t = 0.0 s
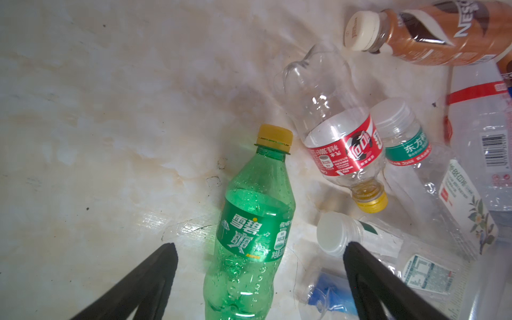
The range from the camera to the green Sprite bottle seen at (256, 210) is 12.9 centimeters.
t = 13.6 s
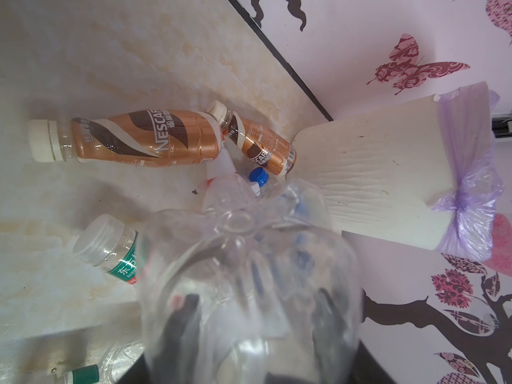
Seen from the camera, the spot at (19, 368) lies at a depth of 18.3 centimeters.
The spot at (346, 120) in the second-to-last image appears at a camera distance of 14.4 centimeters.
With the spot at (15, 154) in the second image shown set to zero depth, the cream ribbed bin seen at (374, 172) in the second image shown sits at 16.6 centimeters.
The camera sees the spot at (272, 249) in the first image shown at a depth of 13.2 centimeters.
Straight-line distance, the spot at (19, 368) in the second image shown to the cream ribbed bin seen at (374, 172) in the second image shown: 44.8 centimeters.
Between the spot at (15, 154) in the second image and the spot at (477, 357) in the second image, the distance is 89.3 centimeters.
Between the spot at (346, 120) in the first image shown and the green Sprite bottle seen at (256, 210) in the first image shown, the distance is 9.8 centimeters.
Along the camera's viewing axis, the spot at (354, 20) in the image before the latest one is 17.9 centimeters out.
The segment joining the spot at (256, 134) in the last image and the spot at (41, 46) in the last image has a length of 23.8 centimeters.
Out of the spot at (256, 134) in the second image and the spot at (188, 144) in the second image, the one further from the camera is the spot at (256, 134) in the second image.
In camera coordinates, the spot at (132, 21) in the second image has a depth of 23.1 centimeters.
